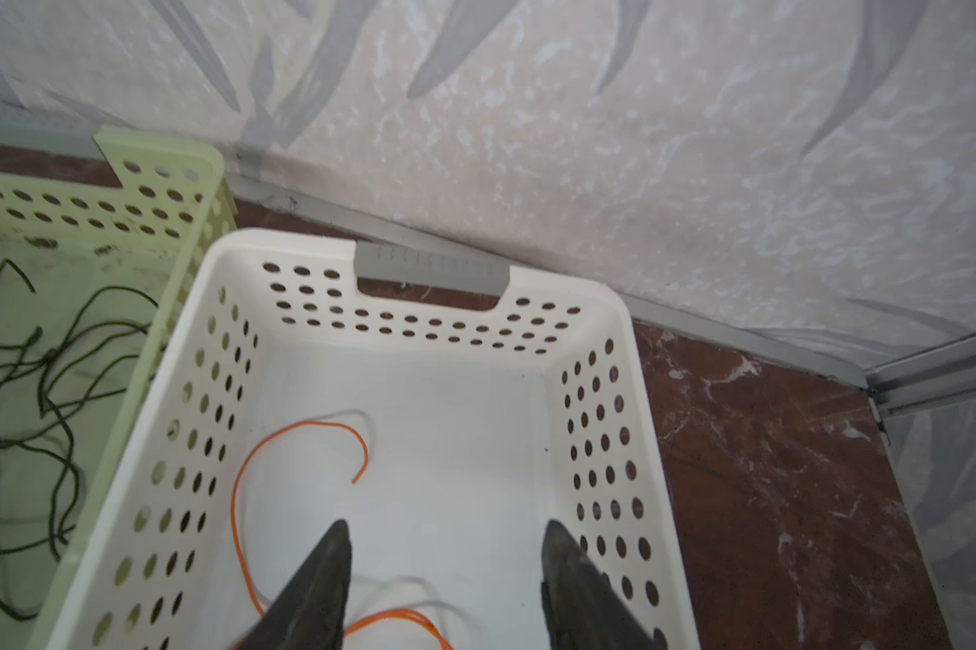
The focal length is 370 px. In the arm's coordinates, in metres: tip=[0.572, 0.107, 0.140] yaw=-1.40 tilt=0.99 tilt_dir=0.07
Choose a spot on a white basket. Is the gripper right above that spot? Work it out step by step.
White basket: pixel (493, 443)
Where the gripper would land: (411, 544)
Error right in the picture ≈ 0.050 m
Error up in the picture ≈ 0.053 m
Picture right, in the arm's axes = (cos(yaw), sin(yaw)) = (cos(-1.40), sin(-1.40)) = (0.170, -0.985)
Picture up, in the arm's axes = (-sin(yaw), cos(yaw)) = (0.985, 0.170)
Move = error right × picture right + error up × picture up = 0.050 × (0.170, -0.985) + 0.053 × (0.985, 0.170) = (0.061, -0.040) m
Target = tip + move = (0.572, 0.107) + (0.061, -0.040) = (0.633, 0.067) m
Length of the move = √(0.061² + (-0.040)²) = 0.073 m
Lined up (within 0.02 m)? 0.073 ≥ 0.02, so no
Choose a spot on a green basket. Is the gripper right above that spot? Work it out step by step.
Green basket: pixel (132, 235)
Where the gripper would land: (411, 544)
Error right in the picture ≈ -0.191 m
Error up in the picture ≈ 0.160 m
Picture right, in the arm's axes = (cos(yaw), sin(yaw)) = (cos(-1.40), sin(-1.40)) = (0.170, -0.985)
Picture up, in the arm's axes = (-sin(yaw), cos(yaw)) = (0.985, 0.170)
Move = error right × picture right + error up × picture up = -0.191 × (0.170, -0.985) + 0.160 × (0.985, 0.170) = (0.125, 0.215) m
Target = tip + move = (0.572, 0.107) + (0.125, 0.215) = (0.697, 0.322) m
Length of the move = √(0.125² + 0.215²) = 0.249 m
Lined up (within 0.02 m)? 0.249 ≥ 0.02, so no
